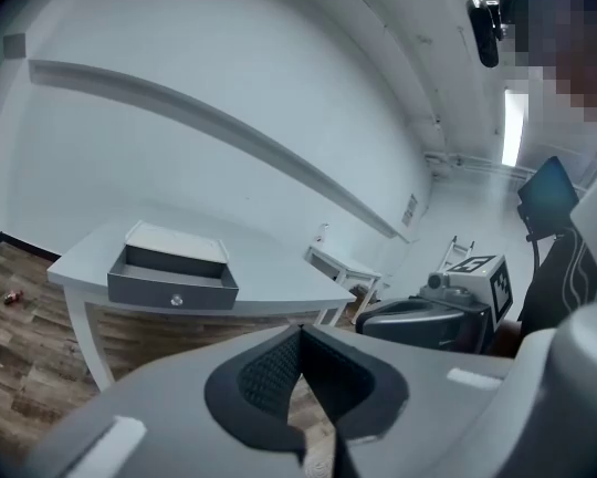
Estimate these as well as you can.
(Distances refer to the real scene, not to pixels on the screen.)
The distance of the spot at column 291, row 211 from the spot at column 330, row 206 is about 0.48m.
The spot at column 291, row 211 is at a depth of 1.60m.
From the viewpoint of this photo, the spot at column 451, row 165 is 2.20m away.
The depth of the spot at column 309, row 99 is 1.19m.
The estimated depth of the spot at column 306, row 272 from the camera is 0.81m.
